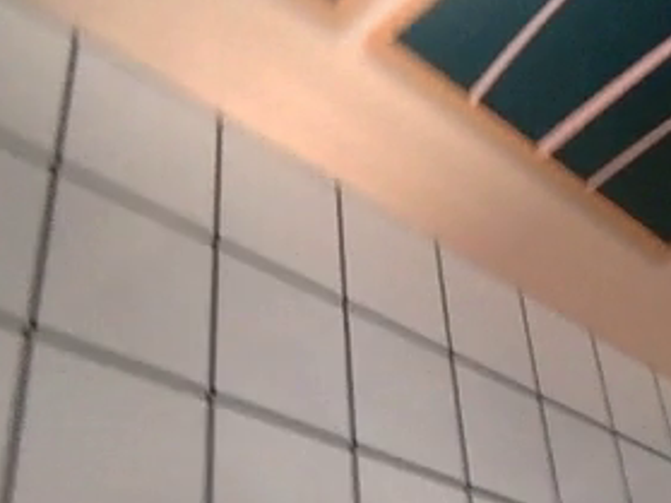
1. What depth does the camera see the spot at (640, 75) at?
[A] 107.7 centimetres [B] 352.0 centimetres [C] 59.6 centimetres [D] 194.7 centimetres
C
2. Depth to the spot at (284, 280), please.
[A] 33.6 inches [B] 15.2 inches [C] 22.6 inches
C
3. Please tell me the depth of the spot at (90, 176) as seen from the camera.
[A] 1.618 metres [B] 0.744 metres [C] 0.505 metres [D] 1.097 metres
C
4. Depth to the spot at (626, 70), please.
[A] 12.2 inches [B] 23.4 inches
B
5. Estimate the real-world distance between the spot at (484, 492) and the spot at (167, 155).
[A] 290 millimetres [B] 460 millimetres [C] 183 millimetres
A
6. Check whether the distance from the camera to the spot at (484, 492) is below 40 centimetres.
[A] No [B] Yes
A
